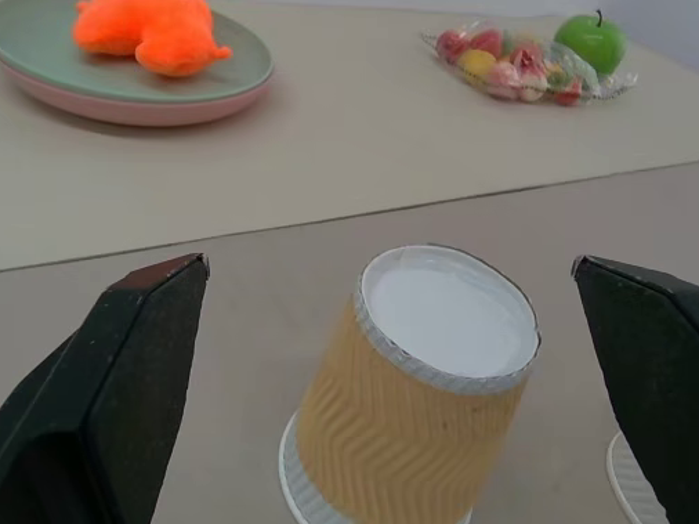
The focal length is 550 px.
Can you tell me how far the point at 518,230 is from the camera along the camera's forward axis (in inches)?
13.85

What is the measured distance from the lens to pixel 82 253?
0.838ft

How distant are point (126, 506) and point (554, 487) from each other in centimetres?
18.9

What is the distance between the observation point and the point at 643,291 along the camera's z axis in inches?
3.20

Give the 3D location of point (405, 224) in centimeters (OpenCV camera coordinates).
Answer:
(3.4, -2.3, 33.0)

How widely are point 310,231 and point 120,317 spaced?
9.26 inches

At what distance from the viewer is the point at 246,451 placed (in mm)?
198

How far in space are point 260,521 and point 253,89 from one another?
279 mm

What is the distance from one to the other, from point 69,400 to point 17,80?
33.8cm

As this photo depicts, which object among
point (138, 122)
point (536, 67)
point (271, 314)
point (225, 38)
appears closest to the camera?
point (271, 314)

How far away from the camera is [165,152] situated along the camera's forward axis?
1.099 ft

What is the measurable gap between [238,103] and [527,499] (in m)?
0.287

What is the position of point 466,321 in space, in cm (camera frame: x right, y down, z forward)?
(3.2, 1.6, 14.9)

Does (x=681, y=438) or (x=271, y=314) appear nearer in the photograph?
(x=681, y=438)

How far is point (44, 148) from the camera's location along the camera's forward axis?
1.028ft

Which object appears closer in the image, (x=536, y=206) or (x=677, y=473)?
(x=677, y=473)

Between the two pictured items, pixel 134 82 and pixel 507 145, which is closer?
pixel 134 82

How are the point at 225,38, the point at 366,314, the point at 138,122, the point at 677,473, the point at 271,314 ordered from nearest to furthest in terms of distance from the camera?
1. the point at 677,473
2. the point at 366,314
3. the point at 271,314
4. the point at 138,122
5. the point at 225,38

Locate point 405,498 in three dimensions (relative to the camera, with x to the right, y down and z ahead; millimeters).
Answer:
(17, 70, 164)

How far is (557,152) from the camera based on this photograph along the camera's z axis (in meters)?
0.462

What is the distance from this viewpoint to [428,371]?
0.137 metres

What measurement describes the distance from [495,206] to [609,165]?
16.2 cm

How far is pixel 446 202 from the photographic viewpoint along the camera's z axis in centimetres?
36.0
